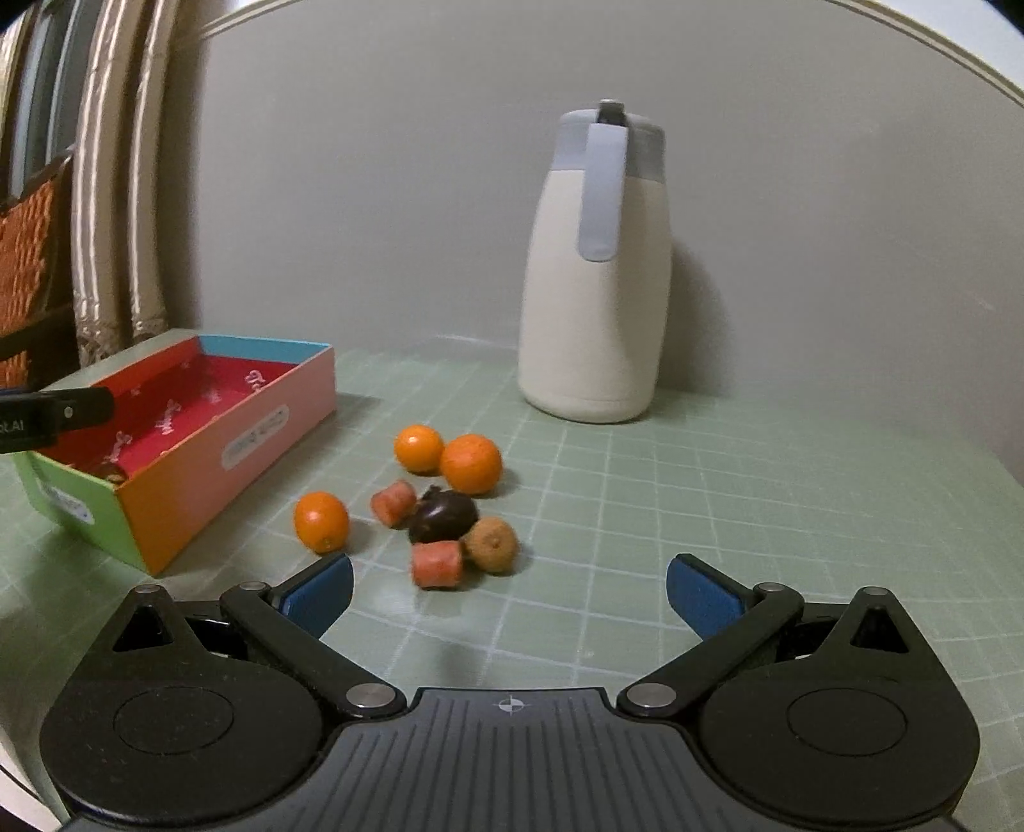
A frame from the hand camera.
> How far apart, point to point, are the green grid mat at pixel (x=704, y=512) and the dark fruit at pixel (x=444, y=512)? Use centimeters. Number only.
18
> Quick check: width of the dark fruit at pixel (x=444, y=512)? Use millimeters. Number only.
29
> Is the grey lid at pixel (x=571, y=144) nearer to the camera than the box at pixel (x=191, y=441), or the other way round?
box
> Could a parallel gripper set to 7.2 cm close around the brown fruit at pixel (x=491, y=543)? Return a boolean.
true
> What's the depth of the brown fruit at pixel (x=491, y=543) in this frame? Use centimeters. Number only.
23
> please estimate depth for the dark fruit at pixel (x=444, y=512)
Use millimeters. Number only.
235
